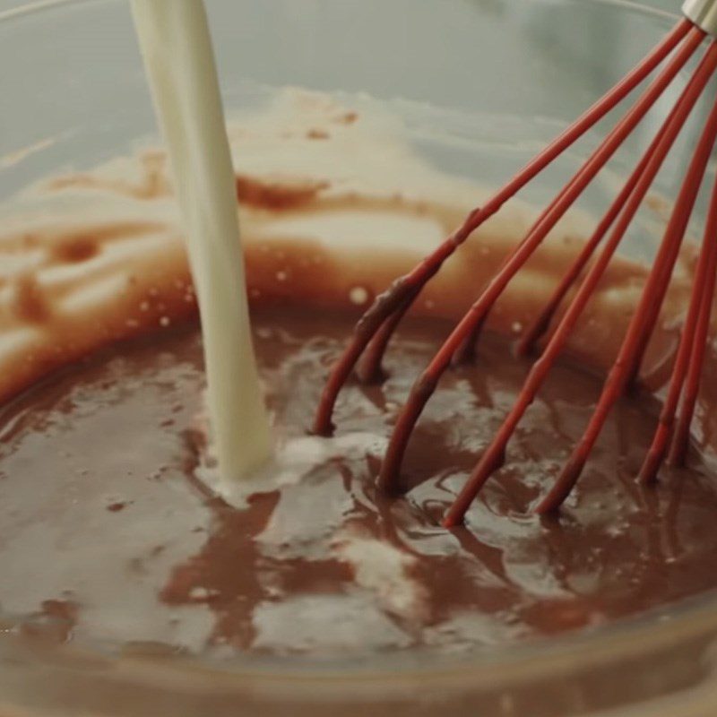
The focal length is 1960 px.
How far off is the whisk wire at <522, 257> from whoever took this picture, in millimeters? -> Around 370 millimeters
